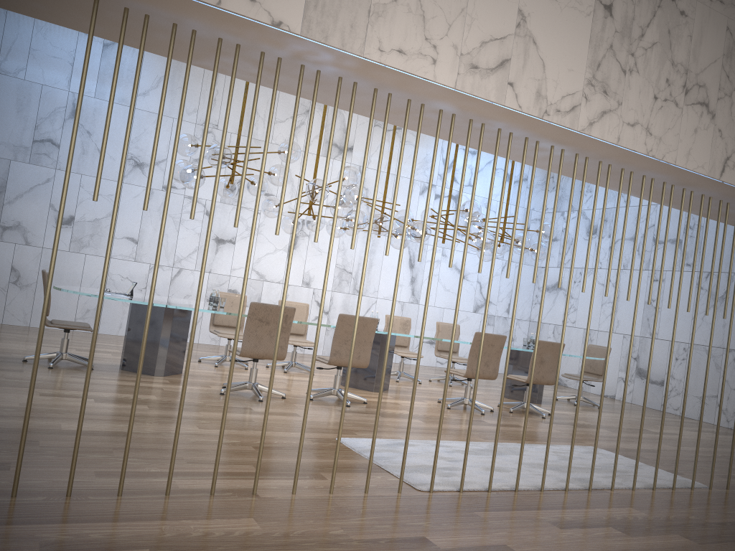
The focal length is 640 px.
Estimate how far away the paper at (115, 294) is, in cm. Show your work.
Opposite edges: (103, 293), (130, 296)
True size ≈ 28.9 cm
Size in the image = √((130 - 103)² + (296 - 293)²) = 27 px
Distance = focal length × true size / size in the image = 640 × 28.9 / 27 = 685.0 cm
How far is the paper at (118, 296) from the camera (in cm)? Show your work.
Opposite edges: (104, 294), (133, 297)
True size ≈ 30.1 cm
Size in the image = √((133 - 104)² + (297 - 294)²) = 29 px
Distance = focal length × true size / size in the image = 640 × 30.1 / 29 = 664.3 cm
